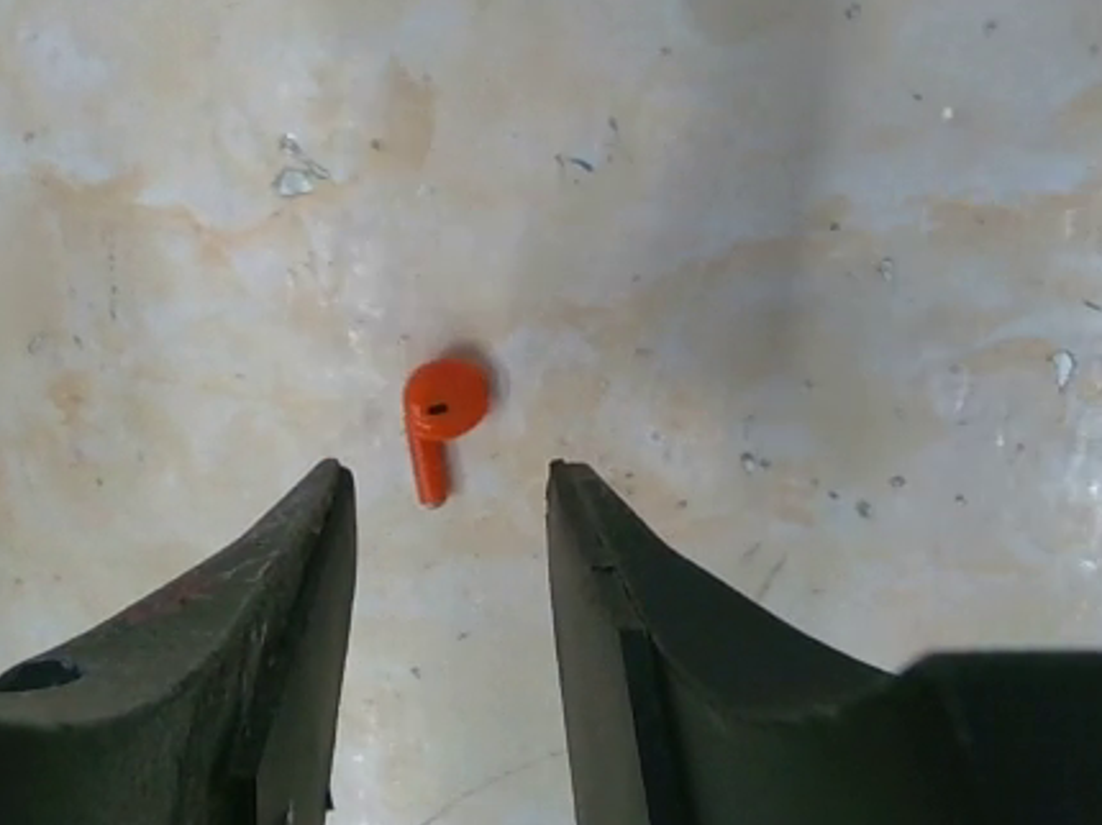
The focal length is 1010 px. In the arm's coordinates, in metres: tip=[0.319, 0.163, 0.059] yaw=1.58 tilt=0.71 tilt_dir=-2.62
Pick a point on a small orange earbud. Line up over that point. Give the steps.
Small orange earbud: pixel (444, 395)
Where the gripper would land: (553, 390)
Gap right in the picture ~ -0.019 m
Gap up in the picture ~ -0.002 m
Picture right, in the arm's axes = (cos(yaw), sin(yaw)) = (cos(1.58), sin(1.58)) = (-0.009, 1.000)
Picture up, in the arm's axes = (-sin(yaw), cos(yaw)) = (-1.000, -0.009)
Move = gap right * picture right + gap up * picture up = -0.019 * (-0.009, 1.000) + (-0.002) * (-1.000, -0.009) = (0.002, -0.019) m
Target = tip + move = (0.319, 0.163) + (0.002, -0.019) = (0.321, 0.144) m
Length of the move = sqrt(0.002**2 + (-0.019)**2) = 0.019 m
Lined up already (within 0.02 m)? 0.019 < 0.02, so yes
